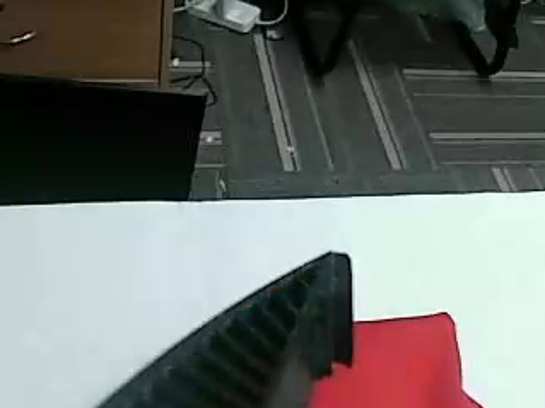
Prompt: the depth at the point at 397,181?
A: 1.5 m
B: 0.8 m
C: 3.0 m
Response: A

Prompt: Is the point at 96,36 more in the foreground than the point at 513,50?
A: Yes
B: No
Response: A

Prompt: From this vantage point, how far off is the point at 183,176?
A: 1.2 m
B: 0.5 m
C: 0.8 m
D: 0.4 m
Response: A

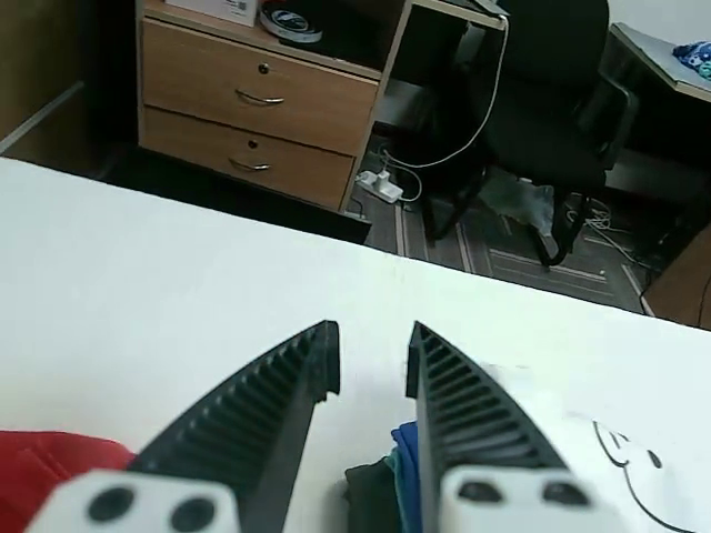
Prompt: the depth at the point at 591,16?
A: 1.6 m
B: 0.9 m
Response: A

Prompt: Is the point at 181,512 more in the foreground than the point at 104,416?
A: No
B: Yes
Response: B

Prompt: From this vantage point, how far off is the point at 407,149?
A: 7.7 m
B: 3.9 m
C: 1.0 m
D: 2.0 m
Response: D

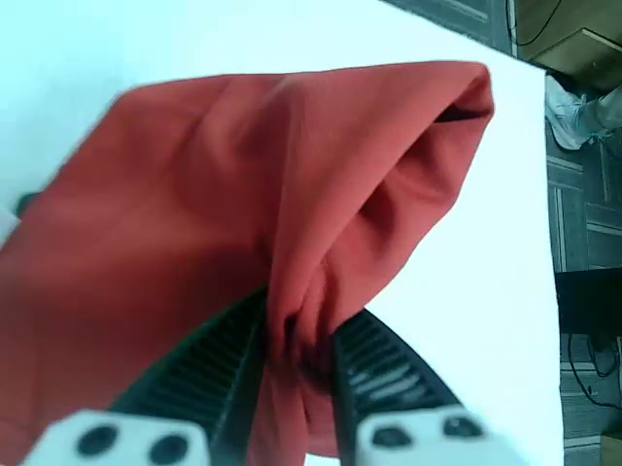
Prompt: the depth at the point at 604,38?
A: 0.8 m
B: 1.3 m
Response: B

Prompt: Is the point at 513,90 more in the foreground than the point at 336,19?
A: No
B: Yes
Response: A

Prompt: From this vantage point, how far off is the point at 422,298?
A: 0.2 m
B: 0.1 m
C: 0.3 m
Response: C

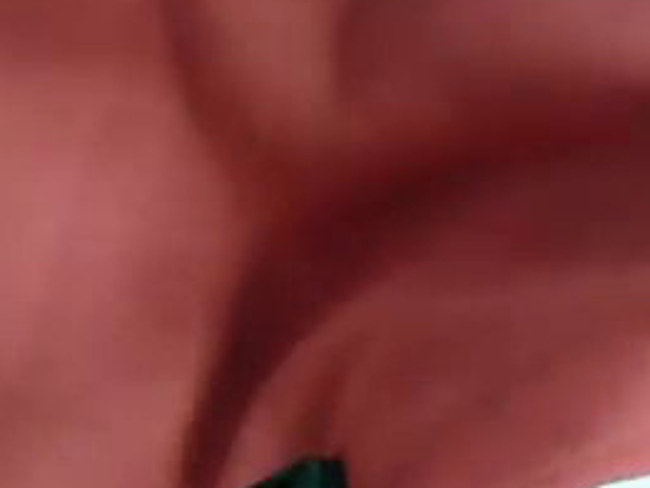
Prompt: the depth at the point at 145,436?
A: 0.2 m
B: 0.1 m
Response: A

